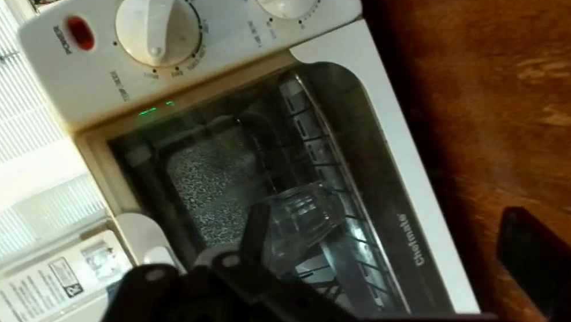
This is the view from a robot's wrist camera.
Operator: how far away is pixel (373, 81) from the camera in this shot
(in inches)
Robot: 10.3 inches.
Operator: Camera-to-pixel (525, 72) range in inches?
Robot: 7.9 inches.
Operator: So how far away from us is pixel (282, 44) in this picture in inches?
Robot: 9.5 inches.
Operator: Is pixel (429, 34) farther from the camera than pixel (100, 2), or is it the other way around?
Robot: Pixel (429, 34).
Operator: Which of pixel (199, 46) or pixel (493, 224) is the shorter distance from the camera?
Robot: Pixel (199, 46).
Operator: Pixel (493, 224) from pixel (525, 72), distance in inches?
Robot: 4.3 inches.
